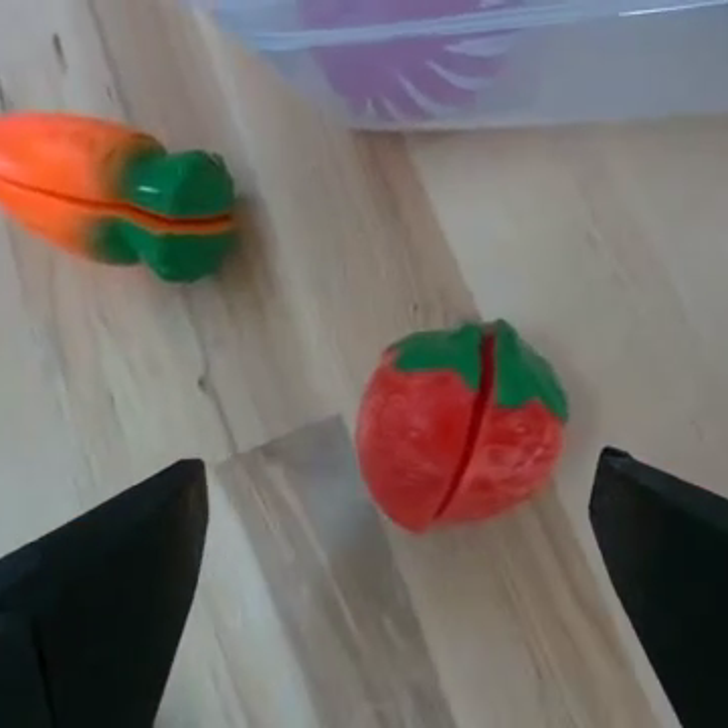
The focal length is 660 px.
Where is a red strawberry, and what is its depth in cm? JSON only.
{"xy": [460, 427], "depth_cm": 12.7}
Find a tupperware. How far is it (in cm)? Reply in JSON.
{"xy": [573, 51], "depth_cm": 12.7}
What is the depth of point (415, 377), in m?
0.132
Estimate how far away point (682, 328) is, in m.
0.154
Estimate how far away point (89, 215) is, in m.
0.171
